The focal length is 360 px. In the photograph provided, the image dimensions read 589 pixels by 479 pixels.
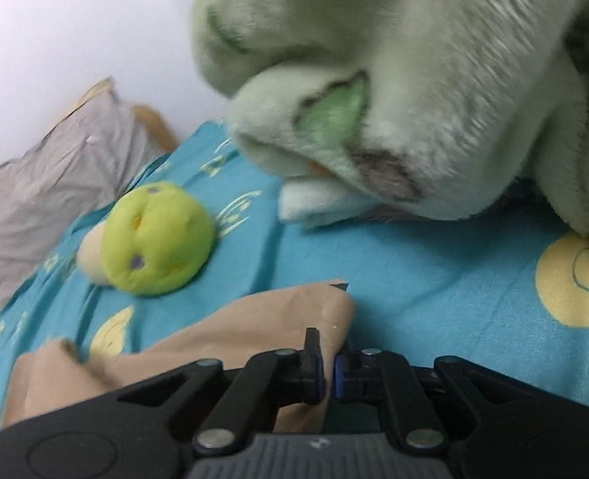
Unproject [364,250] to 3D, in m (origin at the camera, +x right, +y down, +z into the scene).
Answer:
(0.049, 0.008, 0.247)

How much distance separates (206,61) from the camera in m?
0.24

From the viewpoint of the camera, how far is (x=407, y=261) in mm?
217

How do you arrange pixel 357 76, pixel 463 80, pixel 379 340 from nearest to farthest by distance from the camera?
1. pixel 463 80
2. pixel 357 76
3. pixel 379 340

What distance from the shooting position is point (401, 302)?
0.649ft

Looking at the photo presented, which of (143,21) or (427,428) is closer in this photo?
(427,428)

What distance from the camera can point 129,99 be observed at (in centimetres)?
99.1

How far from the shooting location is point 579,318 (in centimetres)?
12.1

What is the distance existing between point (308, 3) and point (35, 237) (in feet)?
2.93

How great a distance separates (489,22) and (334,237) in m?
0.22

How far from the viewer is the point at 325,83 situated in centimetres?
15.2

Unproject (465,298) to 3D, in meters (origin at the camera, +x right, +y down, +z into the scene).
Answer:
(0.091, 0.031, 0.173)

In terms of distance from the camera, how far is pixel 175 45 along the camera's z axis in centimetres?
103.2

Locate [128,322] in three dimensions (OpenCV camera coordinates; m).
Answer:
(-0.159, 0.077, 0.307)

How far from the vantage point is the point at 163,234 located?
33.0 cm

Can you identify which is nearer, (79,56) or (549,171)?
(549,171)

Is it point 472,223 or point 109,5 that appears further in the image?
point 109,5

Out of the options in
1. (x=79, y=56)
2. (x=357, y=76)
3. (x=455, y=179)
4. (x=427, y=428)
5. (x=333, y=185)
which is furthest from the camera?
(x=79, y=56)

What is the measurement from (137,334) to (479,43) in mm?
322

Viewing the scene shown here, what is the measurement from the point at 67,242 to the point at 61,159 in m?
0.25

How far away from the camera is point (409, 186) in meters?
0.12

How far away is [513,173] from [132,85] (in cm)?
115.8

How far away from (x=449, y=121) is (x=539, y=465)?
0.09m
